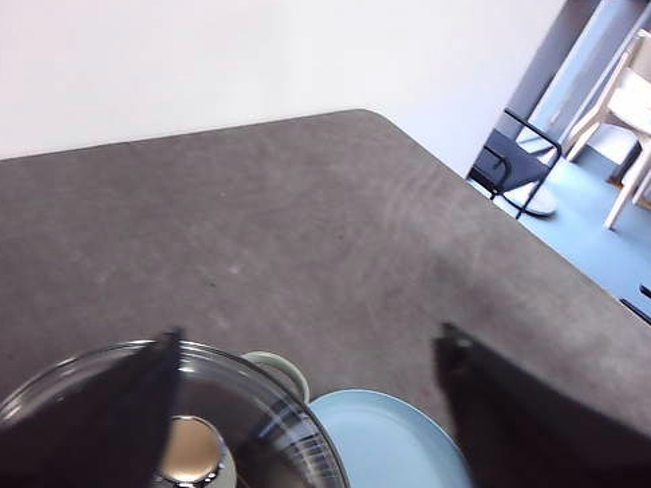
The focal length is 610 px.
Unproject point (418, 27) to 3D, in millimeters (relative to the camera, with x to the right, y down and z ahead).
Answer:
(184, -428, 1192)

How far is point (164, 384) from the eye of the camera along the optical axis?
0.115 m

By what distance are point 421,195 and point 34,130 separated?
610mm

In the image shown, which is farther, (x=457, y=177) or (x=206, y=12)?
(x=457, y=177)

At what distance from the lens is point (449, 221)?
1.008m

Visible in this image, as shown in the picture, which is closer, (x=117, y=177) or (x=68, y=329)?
(x=68, y=329)

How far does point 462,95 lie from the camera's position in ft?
5.027

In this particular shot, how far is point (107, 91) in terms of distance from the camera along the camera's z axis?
81.4cm

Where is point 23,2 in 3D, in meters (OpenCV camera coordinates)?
(-0.334, -0.268, 0.659)

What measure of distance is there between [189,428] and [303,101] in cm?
84.4

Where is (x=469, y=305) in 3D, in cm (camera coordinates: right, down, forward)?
(20.1, 8.5, 85.8)

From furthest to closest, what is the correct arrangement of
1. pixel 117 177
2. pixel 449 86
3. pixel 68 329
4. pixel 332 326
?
pixel 449 86 > pixel 117 177 > pixel 332 326 > pixel 68 329

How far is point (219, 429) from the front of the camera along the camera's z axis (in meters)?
0.470

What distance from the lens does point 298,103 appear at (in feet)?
3.639

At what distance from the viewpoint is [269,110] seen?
3.507 ft

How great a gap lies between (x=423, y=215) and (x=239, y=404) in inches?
23.81

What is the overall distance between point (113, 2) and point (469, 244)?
2.044 ft

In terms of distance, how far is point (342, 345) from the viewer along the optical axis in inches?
28.29

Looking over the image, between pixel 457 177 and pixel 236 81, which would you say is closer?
pixel 236 81

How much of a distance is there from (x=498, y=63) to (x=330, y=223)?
883 mm

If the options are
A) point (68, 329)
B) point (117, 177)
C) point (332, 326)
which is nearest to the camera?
point (68, 329)

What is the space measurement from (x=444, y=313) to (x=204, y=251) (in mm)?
329

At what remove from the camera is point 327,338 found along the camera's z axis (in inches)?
28.37
